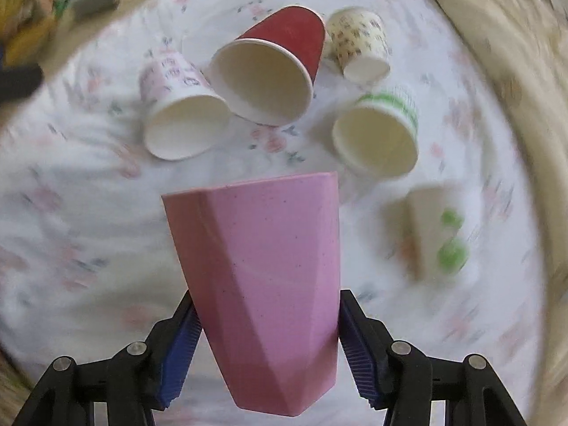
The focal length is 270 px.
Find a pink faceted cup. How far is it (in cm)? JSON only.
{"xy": [256, 246], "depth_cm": 7.4}
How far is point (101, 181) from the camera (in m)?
0.203
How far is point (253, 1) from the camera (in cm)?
27.8
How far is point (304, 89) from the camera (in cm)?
18.6
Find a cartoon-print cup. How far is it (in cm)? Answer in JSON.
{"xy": [187, 118], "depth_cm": 18.9}
